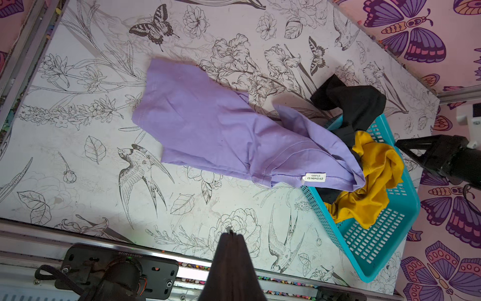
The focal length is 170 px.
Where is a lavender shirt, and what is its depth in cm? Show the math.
Position in the image: (214, 136)
Edge pixels: (139, 104), (351, 153)
Span in the image = √((351 − 139)² + (153 − 104)²) = 218 px
Real span ≈ 42.3 cm
Distance from the camera = focal length × real span ÷ span in the image = 170 × 42.3 ÷ 218 = 33.0 cm
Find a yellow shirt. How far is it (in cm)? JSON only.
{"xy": [361, 204], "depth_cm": 38.9}
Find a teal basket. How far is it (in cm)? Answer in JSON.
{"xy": [369, 246], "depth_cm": 44.3}
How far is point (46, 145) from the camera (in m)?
0.293
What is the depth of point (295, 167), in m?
0.337
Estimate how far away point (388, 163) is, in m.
0.390
